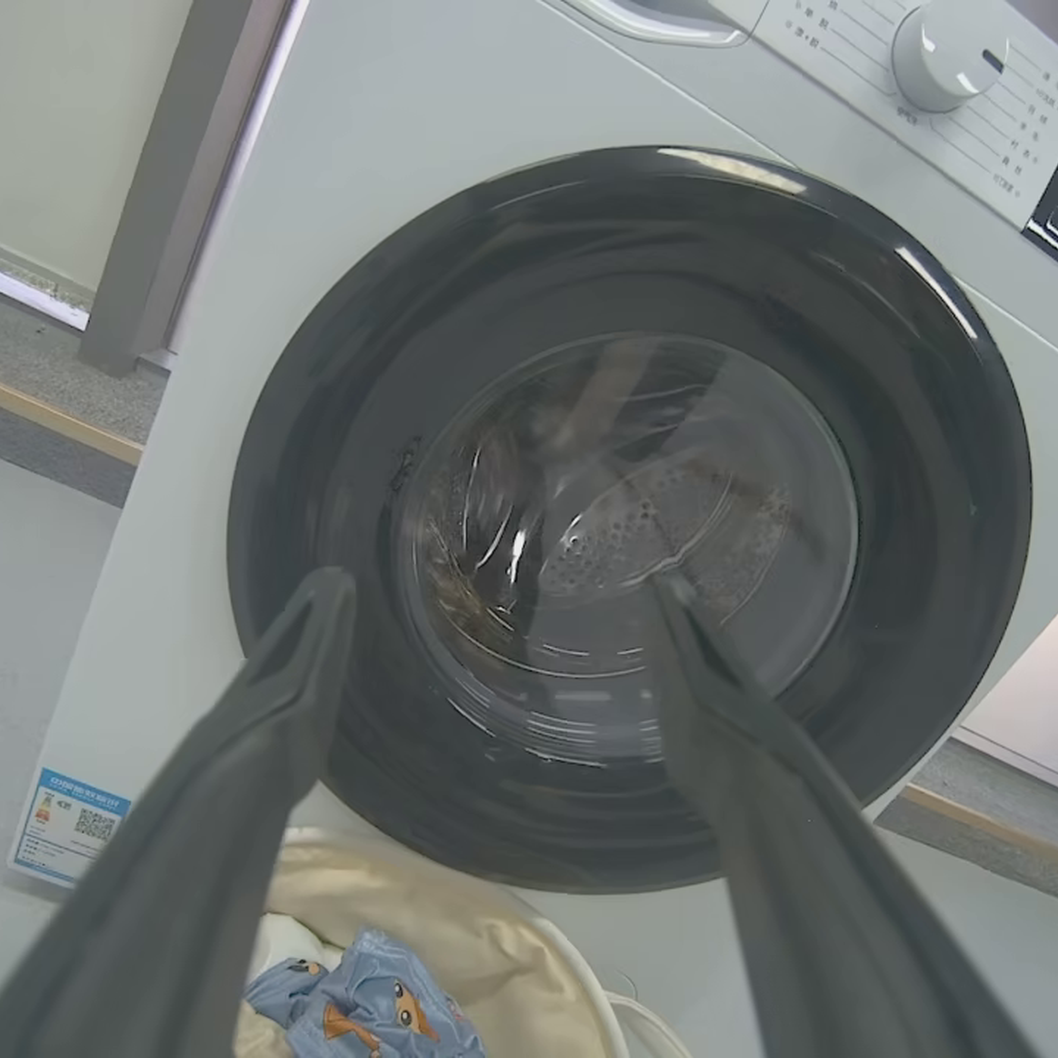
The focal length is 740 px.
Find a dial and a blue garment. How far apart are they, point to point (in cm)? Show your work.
Dial: at (948, 41), depth: about 39.9 cm
Blue garment: at (366, 1008), depth: about 43.5 cm
Offset in the image plane: about 65.3 cm
Depth offset = 43.5 - 39.9 = 3.6 cm
Total distance = sqrt(offset in the image plane^2 + depth offset^2) = sqrt(65.3^2 + 3.6^2) = 65.4 cm
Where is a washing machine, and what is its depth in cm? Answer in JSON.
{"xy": [745, 291], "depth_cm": 41.6}
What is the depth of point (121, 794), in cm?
52.7
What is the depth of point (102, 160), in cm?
110.5
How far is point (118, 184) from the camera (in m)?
1.120
